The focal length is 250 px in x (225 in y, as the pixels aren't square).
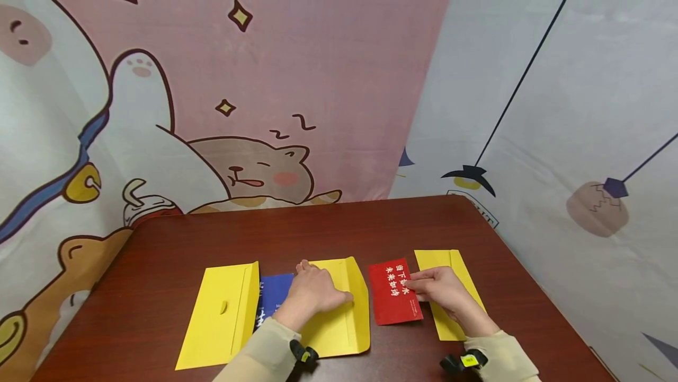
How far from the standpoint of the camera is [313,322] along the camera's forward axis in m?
0.495

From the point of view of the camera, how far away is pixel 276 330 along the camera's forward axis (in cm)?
37.9

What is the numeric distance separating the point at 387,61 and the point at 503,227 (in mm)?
559

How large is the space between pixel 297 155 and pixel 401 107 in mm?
273

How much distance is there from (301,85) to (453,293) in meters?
0.519

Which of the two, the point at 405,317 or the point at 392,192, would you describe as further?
the point at 392,192

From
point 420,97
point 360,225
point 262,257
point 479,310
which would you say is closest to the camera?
point 479,310

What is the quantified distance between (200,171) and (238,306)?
37.4 cm

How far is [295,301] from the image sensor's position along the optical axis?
42.9cm

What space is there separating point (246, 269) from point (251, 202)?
234 mm

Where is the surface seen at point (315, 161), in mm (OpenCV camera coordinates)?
(-42, -89, 644)

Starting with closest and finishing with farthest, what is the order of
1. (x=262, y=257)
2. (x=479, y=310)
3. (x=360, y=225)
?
(x=479, y=310) → (x=262, y=257) → (x=360, y=225)

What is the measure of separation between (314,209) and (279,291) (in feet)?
0.951

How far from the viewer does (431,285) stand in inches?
18.46

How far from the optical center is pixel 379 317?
49.6 cm

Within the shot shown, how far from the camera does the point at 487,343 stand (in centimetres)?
37.8

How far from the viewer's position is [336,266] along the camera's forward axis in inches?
23.56

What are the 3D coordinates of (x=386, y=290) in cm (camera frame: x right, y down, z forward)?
(11.7, 23.5, 53.7)

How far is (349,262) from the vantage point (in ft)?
1.967

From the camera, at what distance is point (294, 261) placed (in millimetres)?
614

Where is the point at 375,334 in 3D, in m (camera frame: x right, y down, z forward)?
(0.085, 0.303, 0.482)

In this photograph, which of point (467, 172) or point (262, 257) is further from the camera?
point (467, 172)

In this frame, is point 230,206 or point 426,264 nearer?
point 426,264
